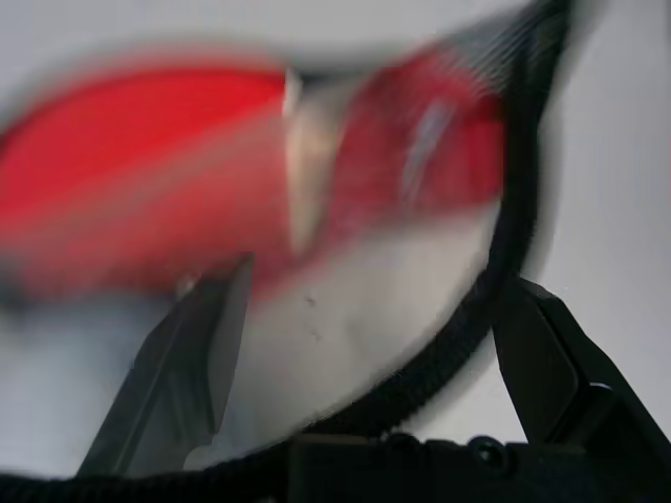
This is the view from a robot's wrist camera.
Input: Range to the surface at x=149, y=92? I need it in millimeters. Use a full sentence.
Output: The surface at x=149, y=92 appears at a camera distance of 247 mm.
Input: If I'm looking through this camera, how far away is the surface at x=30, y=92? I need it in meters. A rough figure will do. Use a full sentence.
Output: Relative to the camera, the surface at x=30, y=92 sits at a depth of 0.24 m.
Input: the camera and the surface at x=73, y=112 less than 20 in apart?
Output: Yes.
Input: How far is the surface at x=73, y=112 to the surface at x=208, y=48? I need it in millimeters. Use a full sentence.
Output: The segment joining the surface at x=73, y=112 and the surface at x=208, y=48 has a length of 89 mm.
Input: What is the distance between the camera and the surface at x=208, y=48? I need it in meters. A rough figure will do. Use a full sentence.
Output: The surface at x=208, y=48 appears at a camera distance of 0.26 m.
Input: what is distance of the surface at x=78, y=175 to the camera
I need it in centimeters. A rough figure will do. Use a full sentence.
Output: Relative to the camera, the surface at x=78, y=175 sits at a depth of 22 cm.
